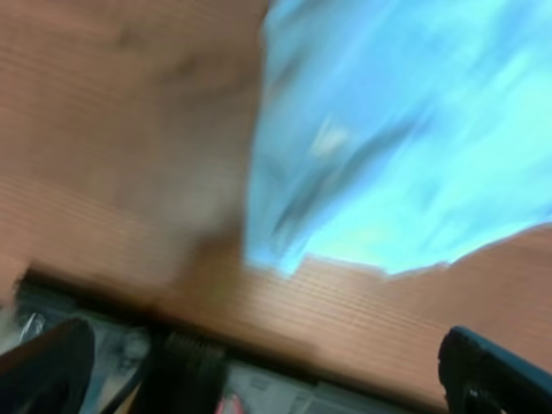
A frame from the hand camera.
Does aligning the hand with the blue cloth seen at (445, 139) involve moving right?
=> Yes.
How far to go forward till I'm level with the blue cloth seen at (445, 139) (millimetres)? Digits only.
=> 132
